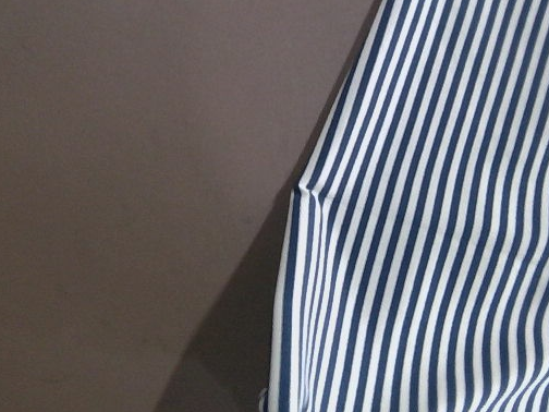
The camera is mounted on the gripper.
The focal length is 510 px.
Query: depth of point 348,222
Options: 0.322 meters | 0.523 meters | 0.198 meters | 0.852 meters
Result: 0.198 meters
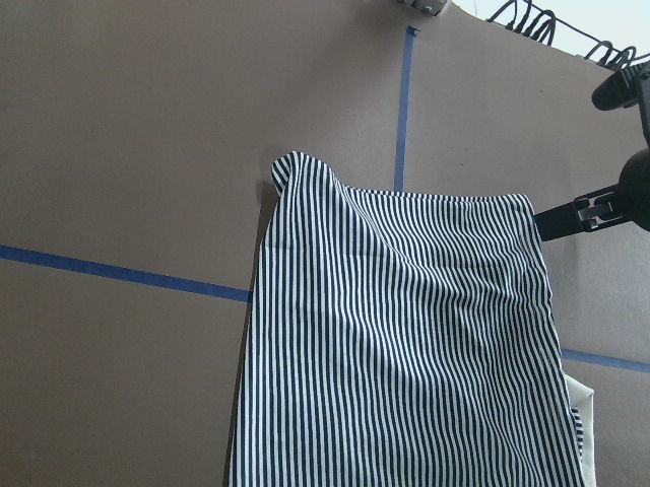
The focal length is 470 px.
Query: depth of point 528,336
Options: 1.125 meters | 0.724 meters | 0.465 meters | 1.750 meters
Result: 0.465 meters
